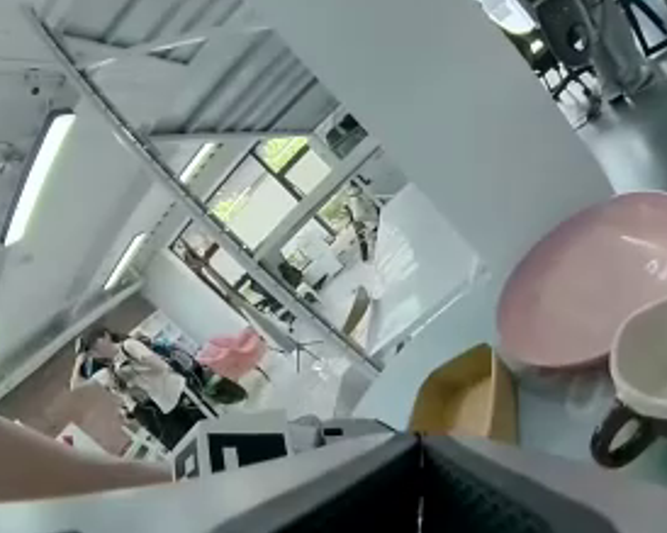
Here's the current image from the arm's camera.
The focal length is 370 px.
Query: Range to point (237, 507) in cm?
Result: ~7.0 cm.
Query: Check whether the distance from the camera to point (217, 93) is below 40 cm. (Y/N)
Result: N.
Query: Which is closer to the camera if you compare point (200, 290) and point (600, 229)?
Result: Point (600, 229).
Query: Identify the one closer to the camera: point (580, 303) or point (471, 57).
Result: Point (580, 303).
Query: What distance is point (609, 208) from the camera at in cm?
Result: ~37.6 cm.
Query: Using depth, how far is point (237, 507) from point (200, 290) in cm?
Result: ~539.5 cm.
